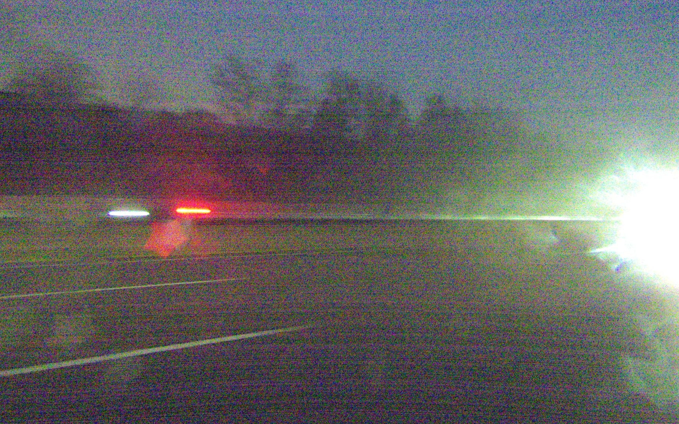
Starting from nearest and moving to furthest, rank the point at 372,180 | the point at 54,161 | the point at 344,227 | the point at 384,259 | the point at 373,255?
the point at 384,259, the point at 373,255, the point at 344,227, the point at 54,161, the point at 372,180

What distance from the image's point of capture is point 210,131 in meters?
46.6

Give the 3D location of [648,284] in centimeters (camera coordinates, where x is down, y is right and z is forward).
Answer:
(148, 658, 778)

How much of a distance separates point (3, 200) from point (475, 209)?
51.6 metres

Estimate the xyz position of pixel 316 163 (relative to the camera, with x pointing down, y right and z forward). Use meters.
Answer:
(-6.31, -3.11, 49.99)

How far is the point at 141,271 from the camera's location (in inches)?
340

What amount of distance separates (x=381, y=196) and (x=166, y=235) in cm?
3892

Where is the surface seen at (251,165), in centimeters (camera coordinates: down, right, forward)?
(-501, -982, 4198)

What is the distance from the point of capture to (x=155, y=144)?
132 feet

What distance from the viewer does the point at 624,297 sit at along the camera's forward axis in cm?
657

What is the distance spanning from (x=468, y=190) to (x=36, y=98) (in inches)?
2171

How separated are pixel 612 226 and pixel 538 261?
20762mm

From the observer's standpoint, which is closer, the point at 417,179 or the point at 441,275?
the point at 441,275

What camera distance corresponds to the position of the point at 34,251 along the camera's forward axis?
10547 mm

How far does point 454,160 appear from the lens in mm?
65869

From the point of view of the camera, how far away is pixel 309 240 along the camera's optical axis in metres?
14.6

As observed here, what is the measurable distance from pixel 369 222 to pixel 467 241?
5962 millimetres

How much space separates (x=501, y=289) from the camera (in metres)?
7.05

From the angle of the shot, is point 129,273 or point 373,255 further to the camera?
point 373,255

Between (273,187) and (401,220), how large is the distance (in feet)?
88.3

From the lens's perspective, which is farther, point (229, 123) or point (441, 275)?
point (229, 123)

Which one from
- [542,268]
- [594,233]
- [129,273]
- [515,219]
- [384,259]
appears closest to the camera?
[129,273]

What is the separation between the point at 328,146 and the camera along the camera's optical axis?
50696mm
